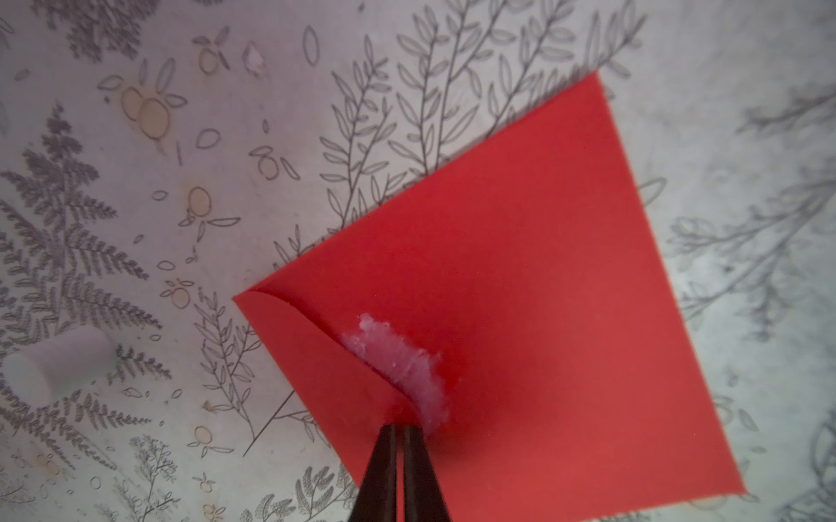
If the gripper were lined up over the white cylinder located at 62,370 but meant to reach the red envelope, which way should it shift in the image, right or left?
right
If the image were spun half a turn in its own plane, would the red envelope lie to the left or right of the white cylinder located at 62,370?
left
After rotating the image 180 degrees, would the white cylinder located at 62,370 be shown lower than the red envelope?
no
